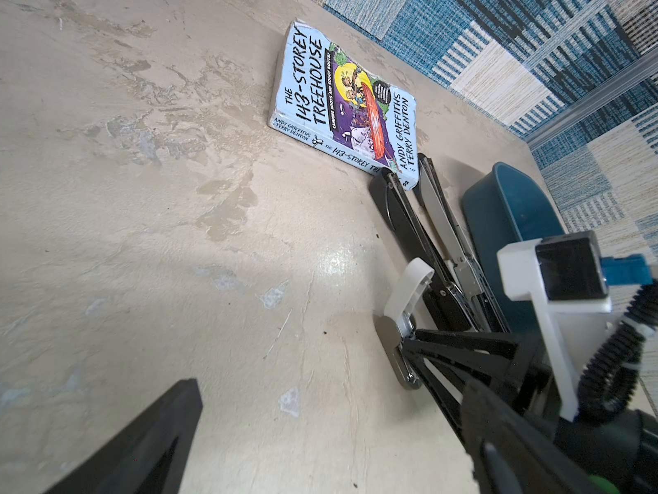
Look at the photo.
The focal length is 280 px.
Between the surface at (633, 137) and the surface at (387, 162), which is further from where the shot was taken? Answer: The surface at (633, 137).
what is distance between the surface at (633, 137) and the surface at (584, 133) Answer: Roughly 9.8 cm.
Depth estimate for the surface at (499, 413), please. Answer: Roughly 7.8 cm.
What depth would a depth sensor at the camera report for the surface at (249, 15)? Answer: Roughly 33.6 cm.
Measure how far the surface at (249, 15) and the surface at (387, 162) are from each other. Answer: Roughly 24.2 cm.
